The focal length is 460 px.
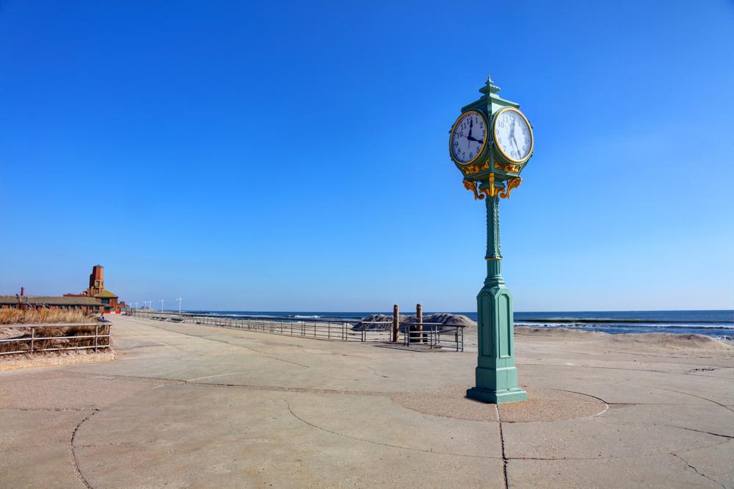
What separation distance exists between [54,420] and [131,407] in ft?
3.46

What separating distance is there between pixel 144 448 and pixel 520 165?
23.5 feet

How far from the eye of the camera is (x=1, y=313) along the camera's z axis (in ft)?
56.5

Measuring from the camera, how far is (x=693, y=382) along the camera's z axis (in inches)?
372

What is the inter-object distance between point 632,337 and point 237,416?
94.9 feet

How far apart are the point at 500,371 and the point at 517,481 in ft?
12.0

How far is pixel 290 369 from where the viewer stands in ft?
37.9

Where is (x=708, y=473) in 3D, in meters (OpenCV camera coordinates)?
(3.09, 2.07, 4.17)

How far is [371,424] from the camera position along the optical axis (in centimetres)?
611

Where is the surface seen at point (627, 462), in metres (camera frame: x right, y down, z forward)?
(2.55, 2.13, 4.52)

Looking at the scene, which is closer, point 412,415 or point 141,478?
point 141,478

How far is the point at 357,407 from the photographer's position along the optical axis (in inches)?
285

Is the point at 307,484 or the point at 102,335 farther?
the point at 102,335

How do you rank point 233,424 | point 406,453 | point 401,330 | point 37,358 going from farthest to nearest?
point 401,330 > point 37,358 > point 233,424 > point 406,453

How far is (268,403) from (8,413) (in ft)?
12.3

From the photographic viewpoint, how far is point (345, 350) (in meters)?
17.2

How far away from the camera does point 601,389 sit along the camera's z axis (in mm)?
8609

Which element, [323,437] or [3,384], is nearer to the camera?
[323,437]

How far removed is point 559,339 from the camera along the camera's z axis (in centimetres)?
2892

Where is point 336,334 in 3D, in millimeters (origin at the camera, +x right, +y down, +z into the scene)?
(-2400, 7083, 36344)

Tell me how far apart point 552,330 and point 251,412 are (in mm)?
33957

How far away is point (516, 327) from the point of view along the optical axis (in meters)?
43.4

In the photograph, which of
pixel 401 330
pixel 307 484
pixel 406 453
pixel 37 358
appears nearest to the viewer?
pixel 307 484
